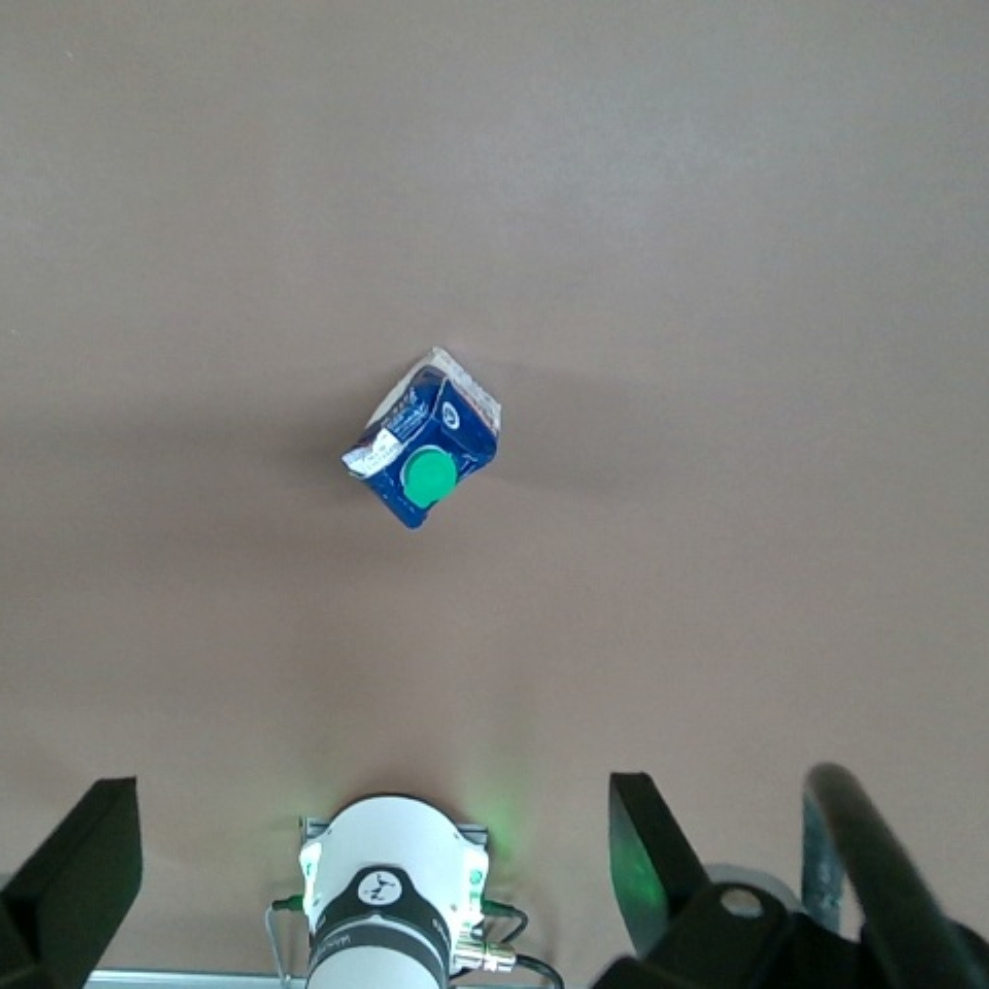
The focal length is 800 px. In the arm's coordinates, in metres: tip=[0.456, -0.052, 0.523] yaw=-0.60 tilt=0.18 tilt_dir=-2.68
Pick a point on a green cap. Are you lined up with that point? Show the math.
Green cap: at (429, 474)
Going straight down, the gripper lands at: (451, 447)
Gap right in the picture ≈ -0.013 m
Gap up in the picture ≈ -0.016 m
Picture right, in the arm's axes = (cos(yaw), sin(yaw)) = (cos(-0.60), sin(-0.60)) = (0.825, -0.565)
Picture up, in the arm's axes = (-sin(yaw), cos(yaw)) = (0.565, 0.825)
Move = gap right · picture right + gap up · picture up = -0.013 · (0.825, -0.565) + (-0.016) · (0.565, 0.825) = (-0.020, -0.006) m
New position = tip + move = (0.456, -0.052) + (-0.020, -0.006) = (0.436, -0.058) m
Length of the move = √((-0.020)² + (-0.006)²) = 0.021 m
Lined up (within 0.02 m)? 0.021 ≥ 0.02, so no
